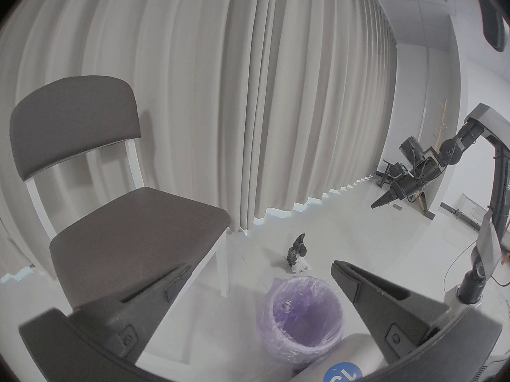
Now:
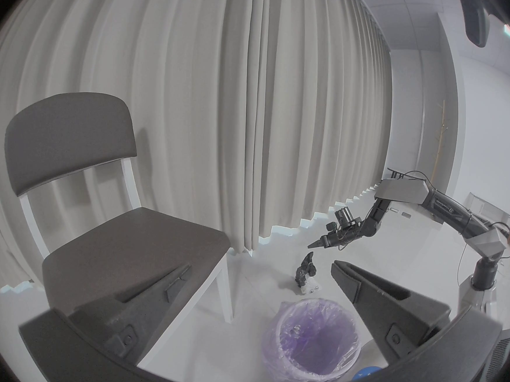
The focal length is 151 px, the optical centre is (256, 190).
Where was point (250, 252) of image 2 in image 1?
[245, 232]
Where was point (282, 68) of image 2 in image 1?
[286, 54]
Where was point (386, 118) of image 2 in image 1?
[386, 111]
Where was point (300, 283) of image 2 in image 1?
[291, 262]
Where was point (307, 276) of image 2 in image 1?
[298, 256]
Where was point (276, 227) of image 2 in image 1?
[270, 209]
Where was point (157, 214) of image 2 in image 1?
[159, 193]
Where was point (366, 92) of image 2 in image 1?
[368, 84]
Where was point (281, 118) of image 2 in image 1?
[281, 104]
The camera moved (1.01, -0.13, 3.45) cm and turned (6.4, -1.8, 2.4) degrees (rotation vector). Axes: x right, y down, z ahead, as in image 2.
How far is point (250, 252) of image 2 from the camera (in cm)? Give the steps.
Same point in image 1: (245, 232)
Lens distortion: small
Without the rotation = (245, 232) rotated by (-6.4, 1.8, -2.4) degrees = (252, 251)
Parallax in x = 252 - 250 = 2 px, too small to triangulate
Depth ≈ 88.5 cm
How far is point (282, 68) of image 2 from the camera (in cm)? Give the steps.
Same point in image 1: (286, 54)
Lens distortion: too large to triangulate
Depth ≈ 65.7 cm
